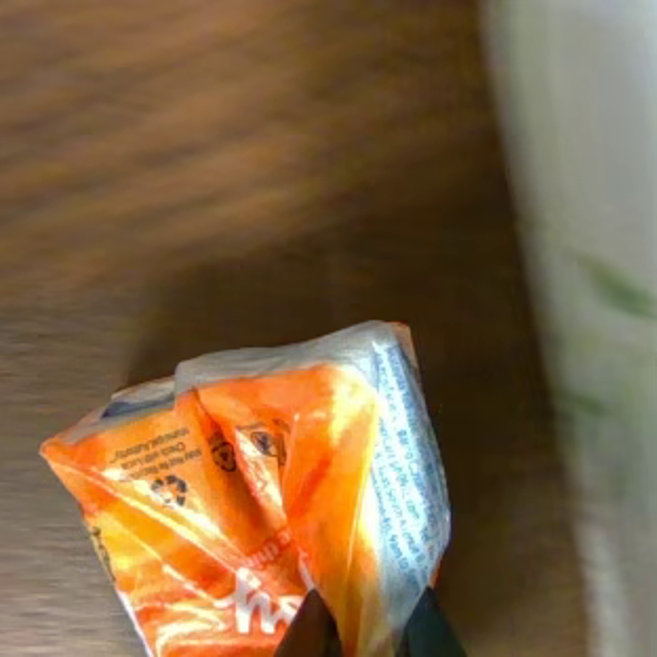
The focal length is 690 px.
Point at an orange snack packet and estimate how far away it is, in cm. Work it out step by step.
Pixel: (251, 472)
Endpoints: (121, 599), (447, 520)
Size in the image = √((447 - 121)² + (599 - 520)²) = 335 px
Actual size ≈ 4.6 cm
Distance from the camera = focal length · actual size / size in the image = 690 · 4.6 / 335 = 9.5 cm
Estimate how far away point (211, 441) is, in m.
0.087
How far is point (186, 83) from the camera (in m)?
0.101
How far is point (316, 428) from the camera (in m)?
0.083
